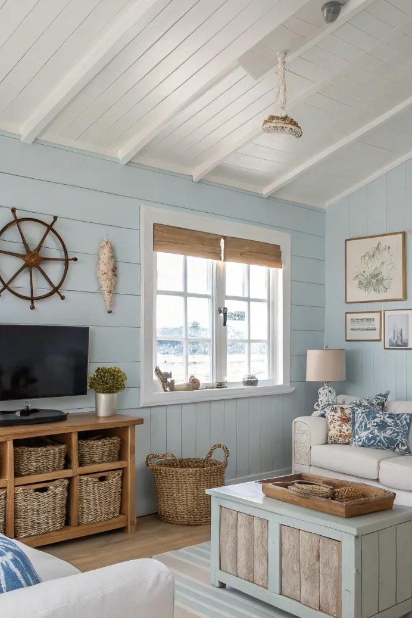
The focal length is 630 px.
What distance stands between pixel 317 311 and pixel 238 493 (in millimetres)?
3137

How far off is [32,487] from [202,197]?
8.39 feet

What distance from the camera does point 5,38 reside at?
329cm

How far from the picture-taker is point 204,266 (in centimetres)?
512

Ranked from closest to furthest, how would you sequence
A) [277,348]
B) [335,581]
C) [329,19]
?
[335,581], [329,19], [277,348]

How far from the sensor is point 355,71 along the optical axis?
422 cm

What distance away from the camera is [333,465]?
471 centimetres

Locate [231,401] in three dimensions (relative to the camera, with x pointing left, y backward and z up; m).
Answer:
(-0.21, -5.17, -0.76)

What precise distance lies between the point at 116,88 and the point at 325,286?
117 inches

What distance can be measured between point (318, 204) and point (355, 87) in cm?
170

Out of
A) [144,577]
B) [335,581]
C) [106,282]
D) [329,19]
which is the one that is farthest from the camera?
[106,282]

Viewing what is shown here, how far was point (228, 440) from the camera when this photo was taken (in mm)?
5148

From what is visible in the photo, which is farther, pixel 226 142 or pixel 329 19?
pixel 226 142

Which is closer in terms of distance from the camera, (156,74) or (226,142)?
(156,74)

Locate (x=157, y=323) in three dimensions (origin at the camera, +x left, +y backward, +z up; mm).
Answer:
(363, -4791, -109)

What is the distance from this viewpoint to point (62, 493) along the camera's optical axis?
3.81m

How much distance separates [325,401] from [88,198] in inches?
101

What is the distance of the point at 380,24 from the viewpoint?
12.5ft

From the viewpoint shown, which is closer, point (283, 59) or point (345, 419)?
point (283, 59)

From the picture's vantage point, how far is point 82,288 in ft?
14.2

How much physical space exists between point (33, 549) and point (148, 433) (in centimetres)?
230

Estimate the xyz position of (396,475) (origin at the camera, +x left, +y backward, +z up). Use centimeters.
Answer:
(-128, -418, -112)

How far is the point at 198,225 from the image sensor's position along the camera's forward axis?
5.00 meters
